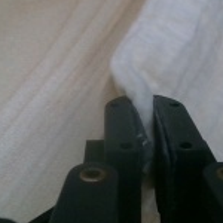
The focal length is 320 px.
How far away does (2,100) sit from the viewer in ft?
0.35

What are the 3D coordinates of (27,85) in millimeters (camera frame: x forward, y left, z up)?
(112, 29, 9)

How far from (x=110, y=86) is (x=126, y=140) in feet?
0.14

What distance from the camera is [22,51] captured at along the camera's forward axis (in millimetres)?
117

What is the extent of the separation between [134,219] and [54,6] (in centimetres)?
9.0

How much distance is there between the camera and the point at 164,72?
11.2 cm

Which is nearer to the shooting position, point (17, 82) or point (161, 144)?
point (161, 144)

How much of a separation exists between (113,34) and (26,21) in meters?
0.04

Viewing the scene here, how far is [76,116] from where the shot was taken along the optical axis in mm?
113

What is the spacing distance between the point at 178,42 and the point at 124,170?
0.241ft

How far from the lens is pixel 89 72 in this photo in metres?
0.12

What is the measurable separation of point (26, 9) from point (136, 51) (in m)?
0.05

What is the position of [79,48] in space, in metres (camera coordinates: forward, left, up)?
(0.124, 0.012, 0.024)

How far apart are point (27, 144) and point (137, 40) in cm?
5.7

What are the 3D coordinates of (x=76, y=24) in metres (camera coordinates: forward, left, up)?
(0.127, 0.014, 0.035)

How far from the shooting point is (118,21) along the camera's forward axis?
0.437 ft

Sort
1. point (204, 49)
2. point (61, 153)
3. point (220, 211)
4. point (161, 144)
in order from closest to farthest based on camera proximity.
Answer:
point (220, 211) → point (161, 144) → point (61, 153) → point (204, 49)

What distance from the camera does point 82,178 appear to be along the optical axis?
0.225 ft

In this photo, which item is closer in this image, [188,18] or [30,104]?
[30,104]

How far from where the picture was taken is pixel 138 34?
0.13 metres

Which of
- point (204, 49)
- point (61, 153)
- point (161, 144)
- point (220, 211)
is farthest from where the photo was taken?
point (204, 49)

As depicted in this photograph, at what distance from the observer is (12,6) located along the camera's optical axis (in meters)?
0.12

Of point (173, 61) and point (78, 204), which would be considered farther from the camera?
point (173, 61)
